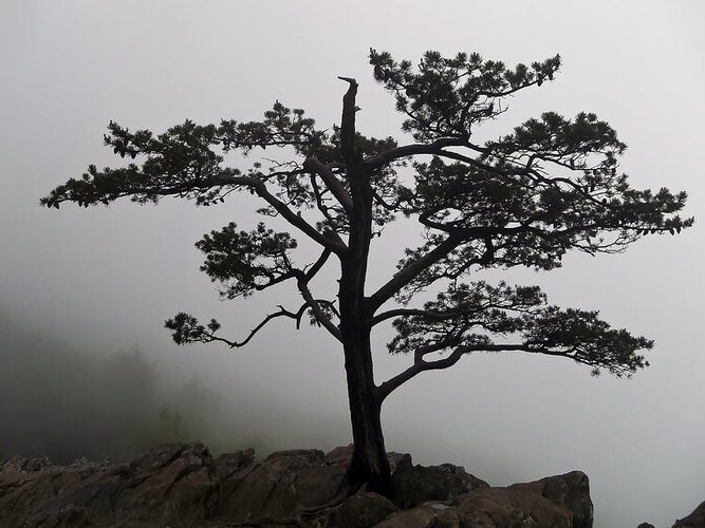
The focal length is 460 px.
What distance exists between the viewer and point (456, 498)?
694cm

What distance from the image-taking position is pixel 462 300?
9227mm

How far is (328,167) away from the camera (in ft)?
28.6

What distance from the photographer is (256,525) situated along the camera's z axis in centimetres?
667

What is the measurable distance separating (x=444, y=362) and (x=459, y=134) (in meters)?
4.02

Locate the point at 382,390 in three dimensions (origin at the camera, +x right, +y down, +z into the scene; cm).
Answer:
(52, 223, 810)

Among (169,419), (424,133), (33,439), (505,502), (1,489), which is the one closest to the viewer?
(505,502)

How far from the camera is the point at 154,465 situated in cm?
859

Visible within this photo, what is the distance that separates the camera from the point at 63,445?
178ft

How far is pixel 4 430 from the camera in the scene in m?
54.9

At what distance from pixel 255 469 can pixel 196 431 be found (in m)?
51.0

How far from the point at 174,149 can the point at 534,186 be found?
226 inches

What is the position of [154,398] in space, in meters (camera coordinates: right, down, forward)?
(-27.08, 18.45, 62.76)

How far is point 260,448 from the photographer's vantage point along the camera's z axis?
164 feet

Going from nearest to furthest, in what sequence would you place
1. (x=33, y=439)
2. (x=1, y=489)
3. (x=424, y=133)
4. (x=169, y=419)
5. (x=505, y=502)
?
(x=505, y=502)
(x=424, y=133)
(x=1, y=489)
(x=169, y=419)
(x=33, y=439)

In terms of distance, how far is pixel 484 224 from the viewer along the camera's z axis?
27.0 ft

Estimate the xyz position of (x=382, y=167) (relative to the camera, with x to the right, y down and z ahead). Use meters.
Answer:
(0.63, -2.07, 9.81)

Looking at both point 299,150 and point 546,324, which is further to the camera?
point 299,150

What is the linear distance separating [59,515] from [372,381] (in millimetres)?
5336

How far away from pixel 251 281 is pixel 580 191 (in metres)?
5.55

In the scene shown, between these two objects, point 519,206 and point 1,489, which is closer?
point 519,206

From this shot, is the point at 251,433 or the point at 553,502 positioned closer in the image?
the point at 553,502

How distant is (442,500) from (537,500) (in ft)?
4.97
